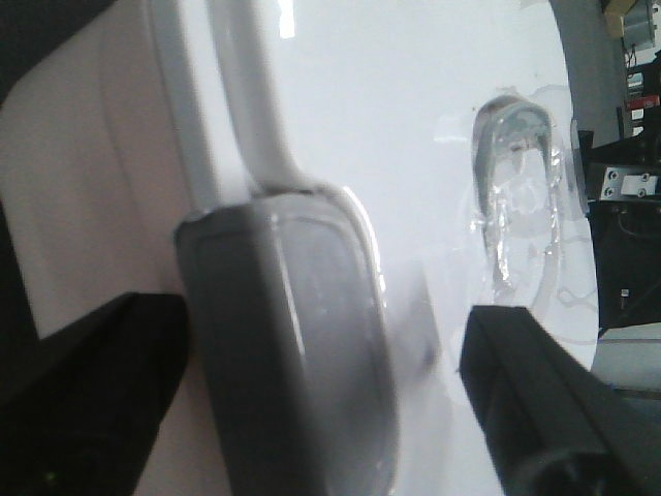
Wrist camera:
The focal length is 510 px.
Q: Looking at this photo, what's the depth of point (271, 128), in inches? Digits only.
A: 3.5
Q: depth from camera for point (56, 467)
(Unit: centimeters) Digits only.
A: 6.7
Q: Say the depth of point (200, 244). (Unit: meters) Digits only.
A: 0.081
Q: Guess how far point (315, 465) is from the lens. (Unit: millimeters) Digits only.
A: 86
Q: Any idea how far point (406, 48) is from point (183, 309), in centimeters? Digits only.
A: 8.5
